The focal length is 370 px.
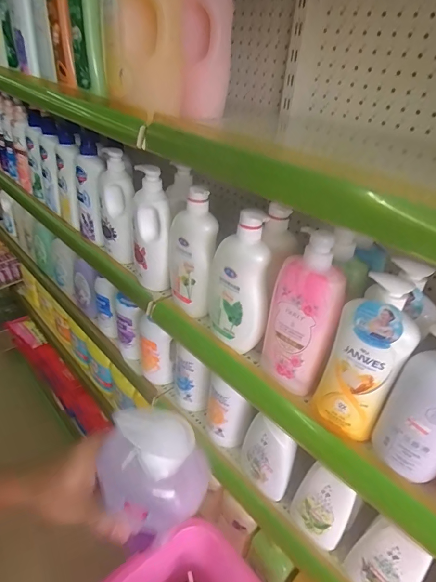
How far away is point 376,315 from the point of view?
0.390 metres

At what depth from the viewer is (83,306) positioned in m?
1.050

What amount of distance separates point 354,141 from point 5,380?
168.0 centimetres

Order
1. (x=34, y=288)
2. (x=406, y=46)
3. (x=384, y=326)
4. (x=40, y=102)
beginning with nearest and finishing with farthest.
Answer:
(x=384, y=326)
(x=406, y=46)
(x=40, y=102)
(x=34, y=288)

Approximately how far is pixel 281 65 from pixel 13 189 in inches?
33.64

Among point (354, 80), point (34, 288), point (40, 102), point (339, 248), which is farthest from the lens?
point (34, 288)

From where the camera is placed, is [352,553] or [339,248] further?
[352,553]

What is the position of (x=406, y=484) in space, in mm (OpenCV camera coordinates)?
(230, 235, 450)

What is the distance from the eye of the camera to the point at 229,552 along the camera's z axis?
0.753 meters

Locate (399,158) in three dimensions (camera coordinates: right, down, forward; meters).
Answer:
(0.307, -0.225, 0.626)

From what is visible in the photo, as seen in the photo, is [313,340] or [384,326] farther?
[313,340]

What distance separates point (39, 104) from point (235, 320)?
668mm

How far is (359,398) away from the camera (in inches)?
17.64

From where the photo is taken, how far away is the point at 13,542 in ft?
3.020

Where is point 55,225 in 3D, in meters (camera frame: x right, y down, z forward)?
(-0.418, -0.168, 0.949)

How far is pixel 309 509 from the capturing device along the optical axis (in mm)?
604

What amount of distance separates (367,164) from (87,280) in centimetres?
73.0

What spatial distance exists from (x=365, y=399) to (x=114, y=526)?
11.99 inches

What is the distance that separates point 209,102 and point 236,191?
0.261 metres

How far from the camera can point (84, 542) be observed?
0.946 metres

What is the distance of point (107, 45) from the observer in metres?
0.581

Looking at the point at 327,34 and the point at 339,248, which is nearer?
the point at 339,248

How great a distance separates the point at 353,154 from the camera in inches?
26.67
